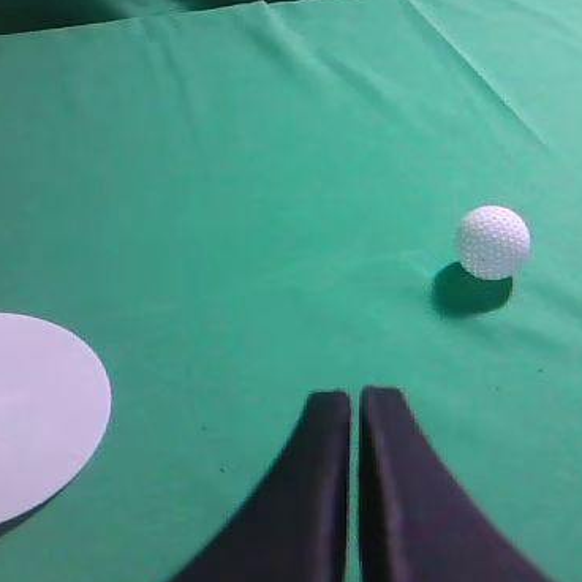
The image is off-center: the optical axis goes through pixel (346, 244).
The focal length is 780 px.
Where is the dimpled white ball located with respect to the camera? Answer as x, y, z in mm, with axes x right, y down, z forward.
(74, -3, 396)
